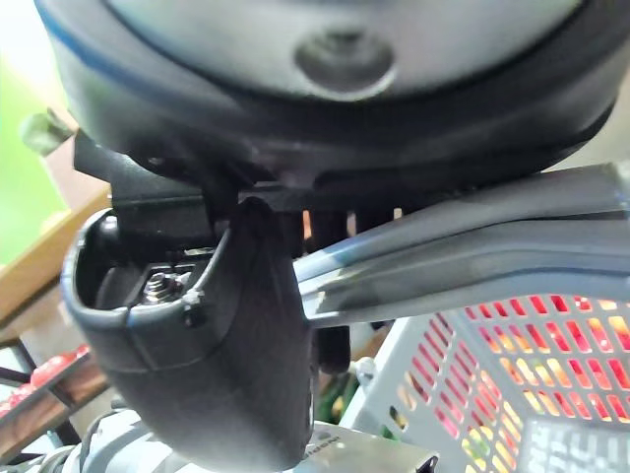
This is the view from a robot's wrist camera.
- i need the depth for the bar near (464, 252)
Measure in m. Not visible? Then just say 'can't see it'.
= 0.071
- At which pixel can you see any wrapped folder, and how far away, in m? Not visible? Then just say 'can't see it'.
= can't see it
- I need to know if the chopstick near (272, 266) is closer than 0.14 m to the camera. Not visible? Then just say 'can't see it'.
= can't see it
